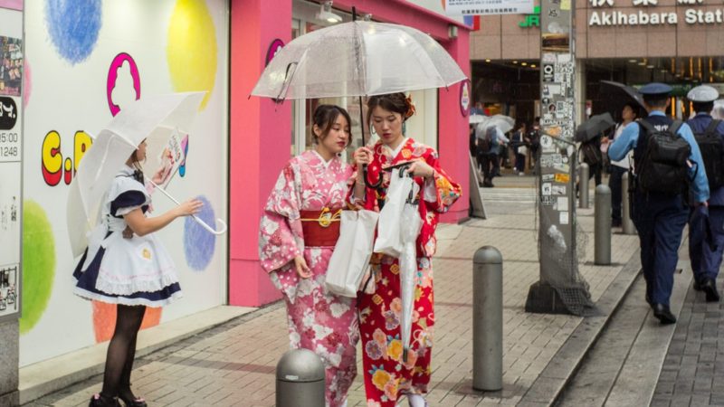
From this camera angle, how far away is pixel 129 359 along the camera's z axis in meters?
5.75

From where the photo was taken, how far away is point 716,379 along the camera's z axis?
699 cm

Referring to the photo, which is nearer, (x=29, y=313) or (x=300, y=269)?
(x=300, y=269)

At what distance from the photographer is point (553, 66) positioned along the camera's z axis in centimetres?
893

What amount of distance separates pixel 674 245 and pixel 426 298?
3951 millimetres

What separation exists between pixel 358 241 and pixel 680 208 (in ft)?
14.4

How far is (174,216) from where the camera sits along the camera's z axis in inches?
208

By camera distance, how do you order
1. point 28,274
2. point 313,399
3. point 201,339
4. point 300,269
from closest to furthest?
point 313,399, point 300,269, point 28,274, point 201,339

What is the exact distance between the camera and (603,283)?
10695 millimetres

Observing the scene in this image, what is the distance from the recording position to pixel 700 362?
24.7 feet

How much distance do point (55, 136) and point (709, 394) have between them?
4578 millimetres

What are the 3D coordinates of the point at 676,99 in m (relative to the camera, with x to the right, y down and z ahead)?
(12.49, -4.11, 40.78)

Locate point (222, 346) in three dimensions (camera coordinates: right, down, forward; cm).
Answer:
(-104, 106, 762)

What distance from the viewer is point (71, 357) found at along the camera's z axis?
6.84 meters

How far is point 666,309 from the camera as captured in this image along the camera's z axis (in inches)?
343

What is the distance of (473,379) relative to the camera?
6.36 m

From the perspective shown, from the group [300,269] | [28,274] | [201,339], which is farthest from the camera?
[201,339]

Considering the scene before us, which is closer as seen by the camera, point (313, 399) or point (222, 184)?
point (313, 399)

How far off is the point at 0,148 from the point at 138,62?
7.64ft

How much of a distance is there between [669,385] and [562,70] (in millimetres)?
3138

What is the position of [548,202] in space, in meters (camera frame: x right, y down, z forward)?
(1.63, -0.01, 8.98)

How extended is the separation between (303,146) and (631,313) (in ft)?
12.2

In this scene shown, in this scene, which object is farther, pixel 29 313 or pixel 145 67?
pixel 145 67
